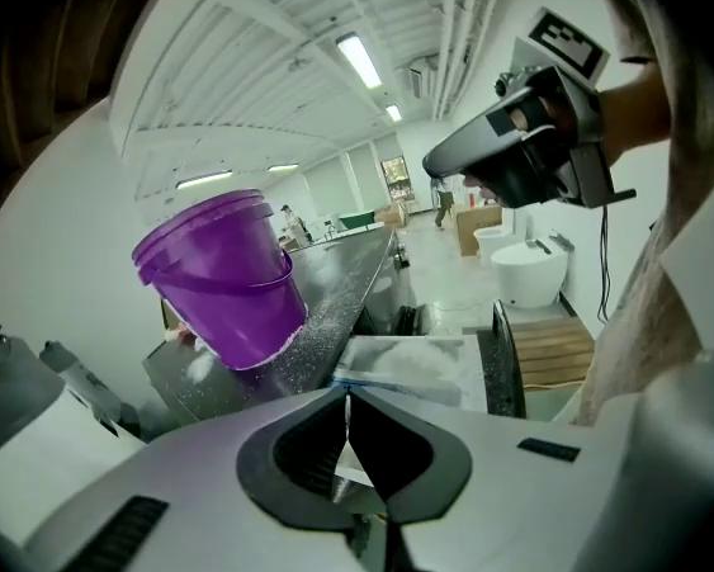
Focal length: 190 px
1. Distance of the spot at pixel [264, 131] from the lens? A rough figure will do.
2.5 m.
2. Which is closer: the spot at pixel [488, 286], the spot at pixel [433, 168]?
the spot at pixel [433, 168]
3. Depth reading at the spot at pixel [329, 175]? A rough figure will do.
About 4.4 m.
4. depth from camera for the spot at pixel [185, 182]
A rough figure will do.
2.2 m or so.
